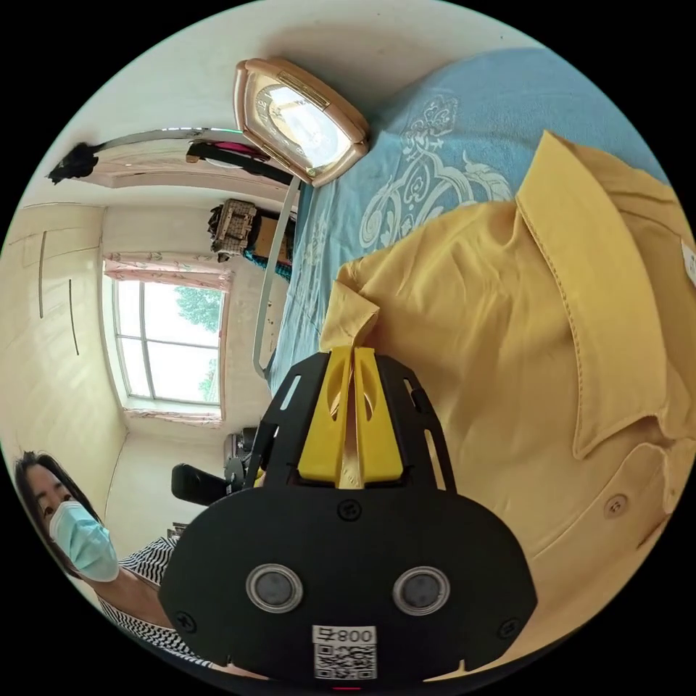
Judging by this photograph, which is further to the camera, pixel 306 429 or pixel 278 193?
pixel 278 193

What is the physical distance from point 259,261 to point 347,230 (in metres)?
1.893

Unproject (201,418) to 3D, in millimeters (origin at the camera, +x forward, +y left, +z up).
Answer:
(2707, 2442, -1036)

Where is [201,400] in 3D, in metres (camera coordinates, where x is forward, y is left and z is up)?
(2.790, 2.472, -0.749)

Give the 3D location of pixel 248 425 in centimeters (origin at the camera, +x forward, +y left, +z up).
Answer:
(338.4, 190.5, -131.4)

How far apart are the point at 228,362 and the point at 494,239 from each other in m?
3.370

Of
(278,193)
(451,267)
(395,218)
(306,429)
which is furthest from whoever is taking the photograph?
(278,193)

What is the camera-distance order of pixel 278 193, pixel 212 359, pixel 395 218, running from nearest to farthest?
pixel 395 218 < pixel 278 193 < pixel 212 359

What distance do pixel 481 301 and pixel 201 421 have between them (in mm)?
3787

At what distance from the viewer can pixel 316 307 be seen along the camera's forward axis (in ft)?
1.412

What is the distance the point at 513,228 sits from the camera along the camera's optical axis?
7.5cm

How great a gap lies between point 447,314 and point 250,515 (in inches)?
6.22

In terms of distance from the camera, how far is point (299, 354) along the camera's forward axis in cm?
51.0

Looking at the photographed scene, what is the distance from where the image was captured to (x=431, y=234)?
0.144m

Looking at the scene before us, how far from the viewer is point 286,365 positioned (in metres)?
0.636

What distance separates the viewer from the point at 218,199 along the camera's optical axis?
1383 millimetres

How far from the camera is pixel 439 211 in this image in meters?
0.155

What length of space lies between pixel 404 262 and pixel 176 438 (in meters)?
4.130

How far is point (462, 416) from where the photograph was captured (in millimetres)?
120

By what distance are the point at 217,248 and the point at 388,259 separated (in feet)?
6.486

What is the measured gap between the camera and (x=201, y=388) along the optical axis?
8.976 ft

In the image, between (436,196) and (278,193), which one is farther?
(278,193)

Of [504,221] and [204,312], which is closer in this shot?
[504,221]
